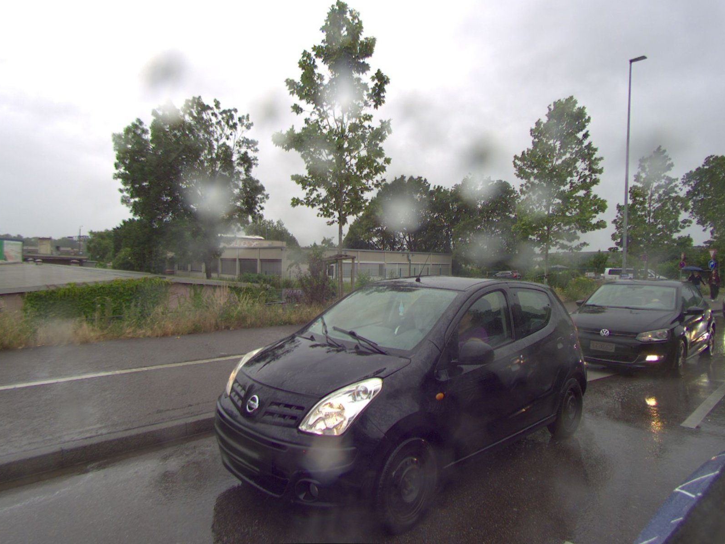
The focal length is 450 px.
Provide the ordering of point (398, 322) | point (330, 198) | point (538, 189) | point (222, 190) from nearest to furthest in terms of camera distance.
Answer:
point (398, 322) < point (330, 198) < point (538, 189) < point (222, 190)

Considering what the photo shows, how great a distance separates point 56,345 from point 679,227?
32933mm

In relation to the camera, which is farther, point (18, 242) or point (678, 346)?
point (18, 242)

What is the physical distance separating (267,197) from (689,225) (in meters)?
28.5

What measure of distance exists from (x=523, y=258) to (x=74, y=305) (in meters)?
60.0

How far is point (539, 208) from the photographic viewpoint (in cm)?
2113

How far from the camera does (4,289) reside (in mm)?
15050

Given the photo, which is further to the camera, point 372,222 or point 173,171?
point 372,222

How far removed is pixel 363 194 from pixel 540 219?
1107 cm

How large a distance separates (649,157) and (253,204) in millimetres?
27533

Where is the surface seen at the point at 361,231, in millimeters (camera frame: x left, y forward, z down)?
(255, 78995, -6871)

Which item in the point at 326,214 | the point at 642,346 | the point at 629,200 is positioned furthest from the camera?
the point at 629,200

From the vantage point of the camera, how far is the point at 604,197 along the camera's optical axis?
20.8 metres

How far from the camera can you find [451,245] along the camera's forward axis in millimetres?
75247

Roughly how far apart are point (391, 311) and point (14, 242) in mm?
54469

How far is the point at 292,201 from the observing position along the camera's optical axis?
11.7 meters

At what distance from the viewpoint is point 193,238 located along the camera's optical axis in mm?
32535

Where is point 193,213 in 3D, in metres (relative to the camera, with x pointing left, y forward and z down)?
(12.31, 31.88, -4.11)

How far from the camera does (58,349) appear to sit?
20.7 ft

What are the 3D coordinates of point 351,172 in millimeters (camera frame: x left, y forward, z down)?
(330, 12816, -2724)

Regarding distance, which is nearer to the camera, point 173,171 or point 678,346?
point 678,346

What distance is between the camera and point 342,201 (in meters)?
13.2

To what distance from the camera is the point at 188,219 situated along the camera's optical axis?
37.1 m
